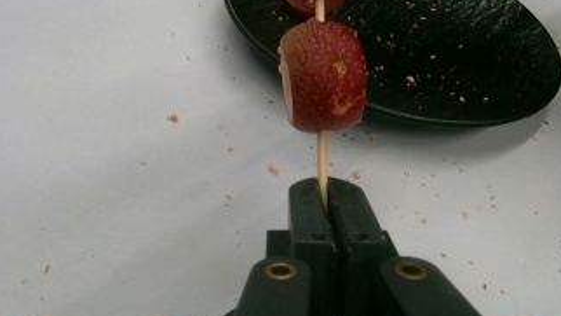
Which way the round black textured plate at [462, 54] moves to reach the small fruit at [321, 53], left or right in the image: left.
toward the small fruit at [321, 53], the camera-relative depth direction for the round black textured plate at [462, 54]: closer
